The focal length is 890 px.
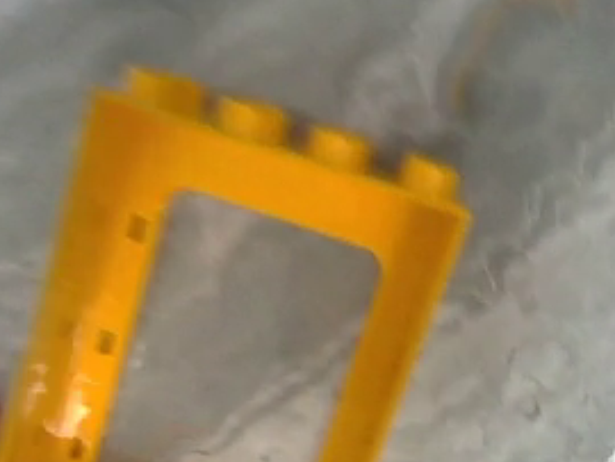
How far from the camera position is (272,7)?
0.17m

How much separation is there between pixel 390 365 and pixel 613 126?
6.1cm

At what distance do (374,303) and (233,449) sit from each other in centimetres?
4.3

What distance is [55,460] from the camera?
18.2 centimetres

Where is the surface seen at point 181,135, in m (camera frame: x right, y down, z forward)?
(-0.024, -0.018, 0.172)

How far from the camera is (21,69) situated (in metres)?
0.18

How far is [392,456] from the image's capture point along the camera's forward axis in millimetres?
178

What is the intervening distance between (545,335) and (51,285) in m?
0.09

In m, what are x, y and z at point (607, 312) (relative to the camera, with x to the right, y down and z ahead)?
(0.057, 0.016, 0.168)

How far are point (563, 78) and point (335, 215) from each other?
4.9 centimetres

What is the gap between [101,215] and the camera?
16.4cm

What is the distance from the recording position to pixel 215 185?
0.579ft

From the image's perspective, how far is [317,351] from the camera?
17.8cm

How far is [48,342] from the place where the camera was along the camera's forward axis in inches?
6.42

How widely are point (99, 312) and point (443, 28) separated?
8.6cm

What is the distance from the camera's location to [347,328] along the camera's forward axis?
17.7cm

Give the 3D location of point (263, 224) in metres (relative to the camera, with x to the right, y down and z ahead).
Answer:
(-0.009, -0.001, 0.178)

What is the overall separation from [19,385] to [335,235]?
65 millimetres
